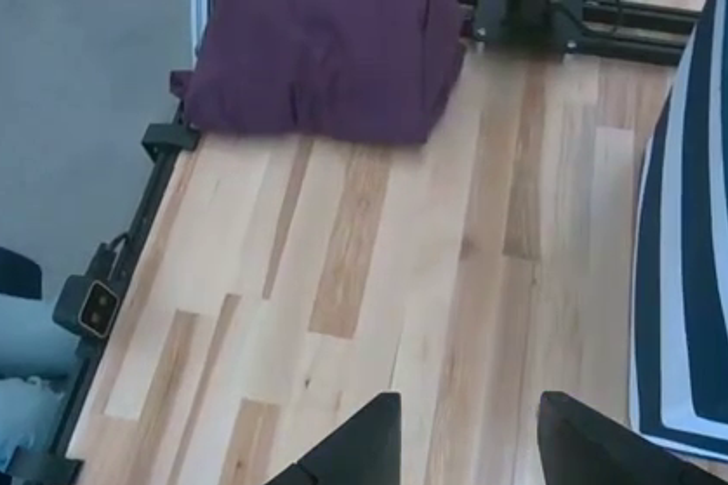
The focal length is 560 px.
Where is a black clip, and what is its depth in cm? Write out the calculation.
Location: (165, 138)
Edge pixels: (143, 142), (197, 142)
Apparent size = 197 - 143 = 54 px
Real size ≈ 6.0 cm
Distance from the camera = focal length * real size / apparent size = 560 * 6.0 / 54 = 62.2 cm
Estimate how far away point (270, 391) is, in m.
0.517
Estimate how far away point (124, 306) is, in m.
0.542
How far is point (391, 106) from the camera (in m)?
0.609
